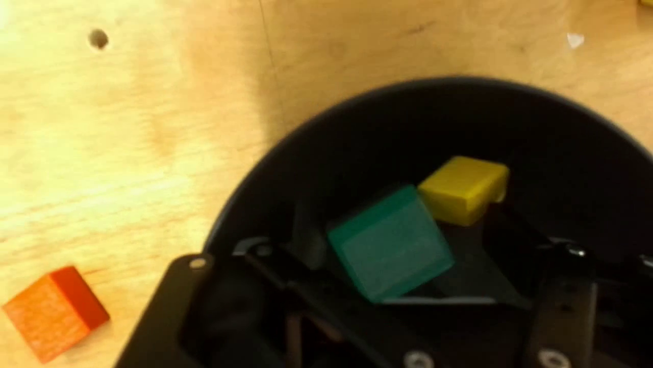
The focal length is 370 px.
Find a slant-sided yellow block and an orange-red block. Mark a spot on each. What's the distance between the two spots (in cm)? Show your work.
Slant-sided yellow block: pixel (466, 184), depth ≈ 14.6 cm
Orange-red block: pixel (55, 312), depth ≈ 17.0 cm
Difference across the image ≈ 18.7 cm
Depth difference = 17.0 - 14.6 = 2.4 cm
Distance = sqrt(difference across the image^2 + depth difference^2) = sqrt(18.7^2 + 2.4^2) = 18.9 cm
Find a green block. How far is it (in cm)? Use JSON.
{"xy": [391, 247], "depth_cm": 14.3}
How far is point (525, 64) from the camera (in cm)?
17.8
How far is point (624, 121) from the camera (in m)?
0.179
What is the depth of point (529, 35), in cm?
17.7
